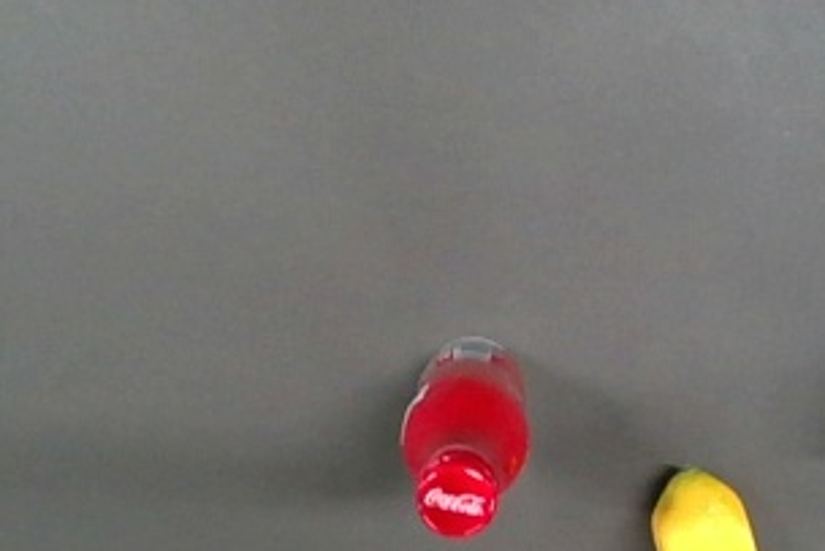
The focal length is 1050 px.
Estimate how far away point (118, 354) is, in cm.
52.9
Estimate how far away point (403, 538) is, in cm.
54.9
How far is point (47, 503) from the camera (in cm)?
54.6
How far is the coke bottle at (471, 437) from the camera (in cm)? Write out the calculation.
Actual size ≈ 5.0 cm
Endpoints: (403, 437), (527, 437)
Size in the image = 527 − 403 = 124 px
Depth = focal length × actual size ÷ size in the image = 1050 × 5.0 ÷ 124 = 42.3 cm
